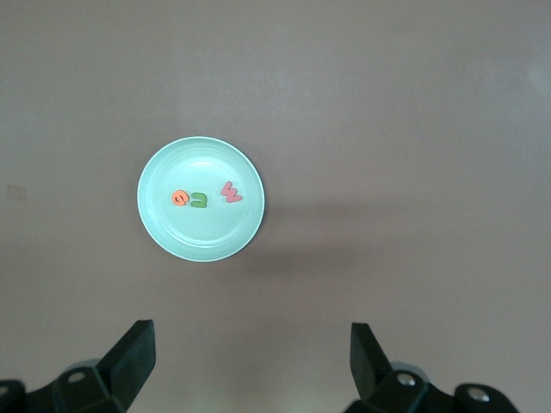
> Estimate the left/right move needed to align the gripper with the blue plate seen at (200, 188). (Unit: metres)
Left by 0.110 metres
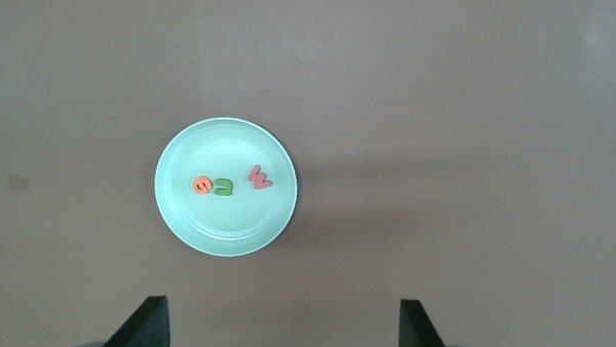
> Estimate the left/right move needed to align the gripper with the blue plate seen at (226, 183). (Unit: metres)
Left by 0.110 metres
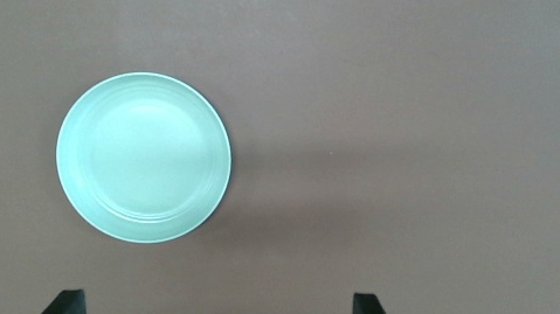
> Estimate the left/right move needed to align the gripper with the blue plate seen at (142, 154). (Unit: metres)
Left by 0.116 metres
